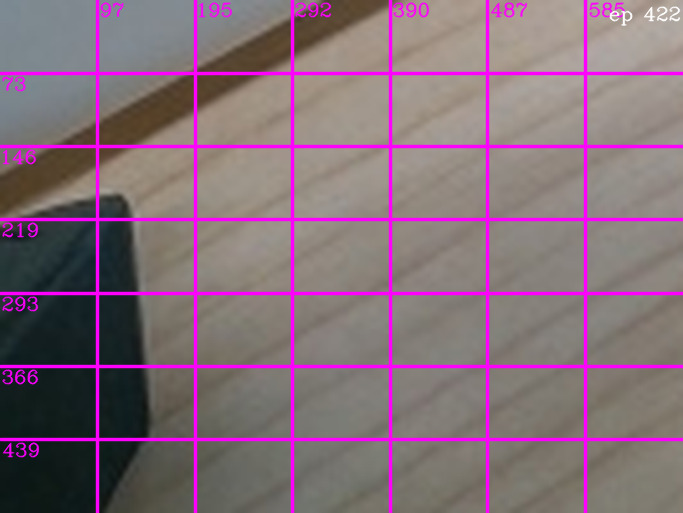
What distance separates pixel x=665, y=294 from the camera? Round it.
11 cm
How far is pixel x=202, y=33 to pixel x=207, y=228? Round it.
2 cm
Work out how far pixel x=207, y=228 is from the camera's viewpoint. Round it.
12 cm
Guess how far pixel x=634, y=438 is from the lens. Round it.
10 cm
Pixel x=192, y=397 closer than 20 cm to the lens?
yes
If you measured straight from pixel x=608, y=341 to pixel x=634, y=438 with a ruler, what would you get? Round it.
1 cm
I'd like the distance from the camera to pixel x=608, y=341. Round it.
11 cm
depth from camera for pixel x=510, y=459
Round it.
10 cm
